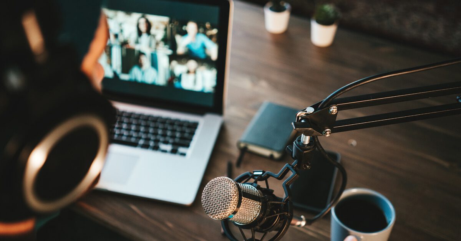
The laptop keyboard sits forty-seven inches from the camera.
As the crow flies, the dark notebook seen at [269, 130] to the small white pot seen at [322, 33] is sixteen inches.
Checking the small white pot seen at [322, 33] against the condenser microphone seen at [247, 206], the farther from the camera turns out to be the small white pot.
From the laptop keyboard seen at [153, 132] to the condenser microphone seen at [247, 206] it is nineteen inches.
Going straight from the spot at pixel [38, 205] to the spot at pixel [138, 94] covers twenty-four inches.
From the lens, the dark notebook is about forty-six inches away.
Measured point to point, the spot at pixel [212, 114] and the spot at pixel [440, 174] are nineteen inches apart.
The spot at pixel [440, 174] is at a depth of forty-four inches.
